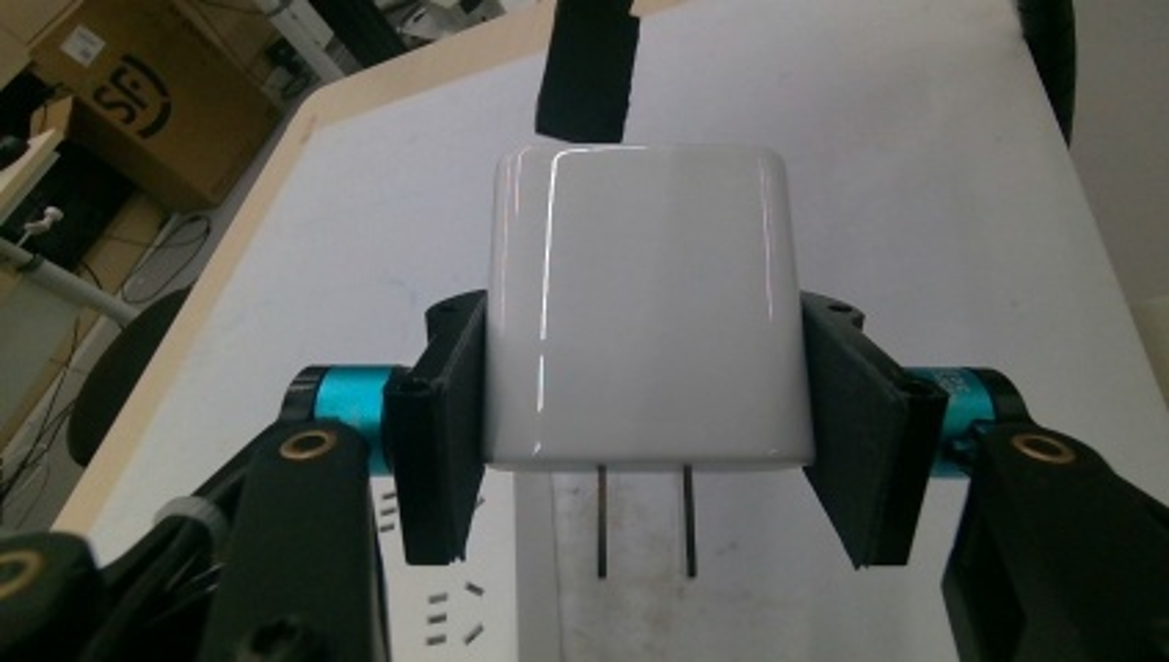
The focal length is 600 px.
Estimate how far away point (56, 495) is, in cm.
168.9
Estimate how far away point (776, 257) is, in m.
0.09
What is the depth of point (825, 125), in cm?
28.0
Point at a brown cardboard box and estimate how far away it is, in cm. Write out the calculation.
Position in the image: (177, 117)
Endpoints: (97, 153), (208, 42)
Size in pixels = sqrt((208 - 97)^2 + (153 - 42)^2) = 157 px
True size: about 59.1 cm
Distance from the camera = focal length * true size / size in pixels = 600 * 59.1 / 157 = 225.9 cm
